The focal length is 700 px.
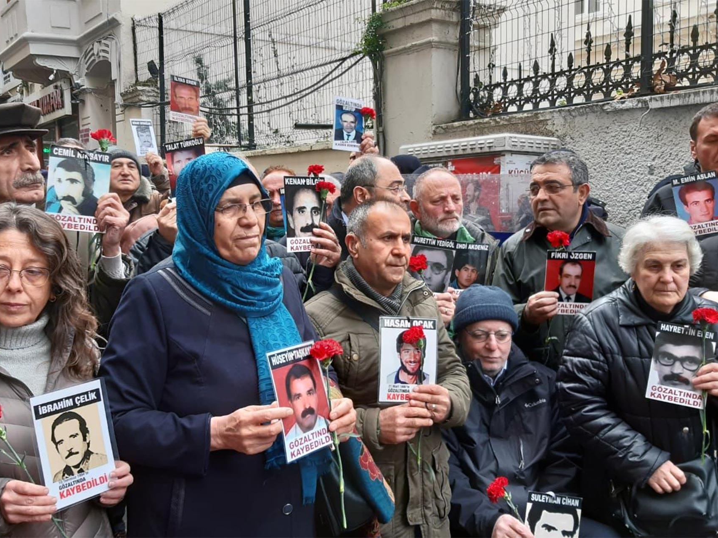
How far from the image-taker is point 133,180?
4.91 metres

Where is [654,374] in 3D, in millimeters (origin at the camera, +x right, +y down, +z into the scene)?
(1252, 447, 2977)

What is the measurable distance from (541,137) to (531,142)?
18 cm

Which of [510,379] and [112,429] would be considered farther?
[510,379]

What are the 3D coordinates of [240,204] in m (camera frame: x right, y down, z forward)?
(-0.41, -0.22, 2.38)

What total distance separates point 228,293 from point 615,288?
247cm

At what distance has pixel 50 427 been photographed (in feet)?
6.57

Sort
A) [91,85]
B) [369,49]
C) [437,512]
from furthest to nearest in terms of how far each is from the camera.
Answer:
[91,85] > [369,49] > [437,512]

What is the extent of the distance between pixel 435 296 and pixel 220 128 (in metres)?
9.73

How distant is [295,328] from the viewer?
2.49 metres

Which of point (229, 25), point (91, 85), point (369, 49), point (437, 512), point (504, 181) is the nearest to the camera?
point (437, 512)

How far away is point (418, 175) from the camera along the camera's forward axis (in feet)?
18.3

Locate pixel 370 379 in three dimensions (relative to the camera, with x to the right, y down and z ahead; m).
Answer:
(0.05, 0.46, 2.90)

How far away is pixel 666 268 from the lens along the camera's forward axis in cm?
315

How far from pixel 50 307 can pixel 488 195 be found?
14.2 feet

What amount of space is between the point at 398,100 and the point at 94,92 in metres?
11.0

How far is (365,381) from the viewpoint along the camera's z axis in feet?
9.53

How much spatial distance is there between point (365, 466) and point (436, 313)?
0.88m

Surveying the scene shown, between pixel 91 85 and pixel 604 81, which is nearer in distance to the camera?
pixel 604 81

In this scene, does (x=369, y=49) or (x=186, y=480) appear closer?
(x=186, y=480)

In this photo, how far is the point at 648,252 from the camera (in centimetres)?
320

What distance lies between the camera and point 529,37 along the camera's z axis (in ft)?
24.2

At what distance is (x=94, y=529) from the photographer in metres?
2.28
